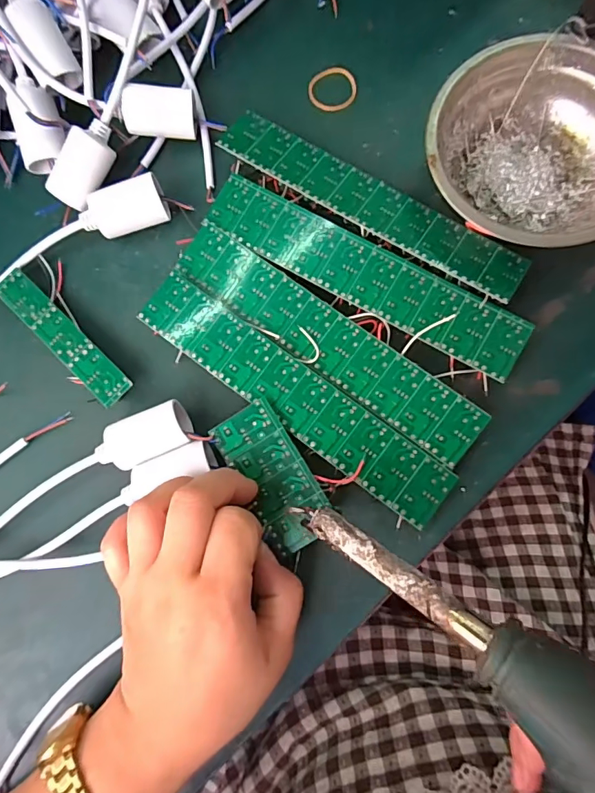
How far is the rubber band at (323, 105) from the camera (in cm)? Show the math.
Edges: (307, 89), (357, 89)
Physical span ≈ 3.4 cm
Apparent span = 357 − 307 = 50 px
Focal length ≈ 460 px
Distance from the camera = focal length × physical span ÷ apparent span = 460 × 3.4 ÷ 50 = 31.3 cm
